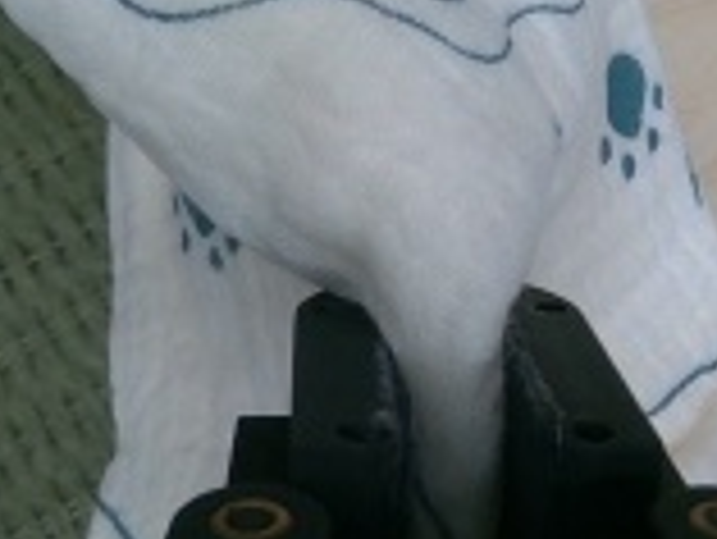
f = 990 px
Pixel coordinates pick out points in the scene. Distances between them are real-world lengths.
- Q: distance between the spot at pixel (267, 84) and the spot at pixel (184, 121)?
- 11 millimetres
- The spot at pixel (308, 399) or the spot at pixel (605, 262): which one is nearer the camera?
- the spot at pixel (308, 399)
- From this vantage point, how far off is the spot at pixel (20, 271)?
- 308 millimetres
- Give the depth of the spot at pixel (376, 162) relative to the camera.
- 98 millimetres
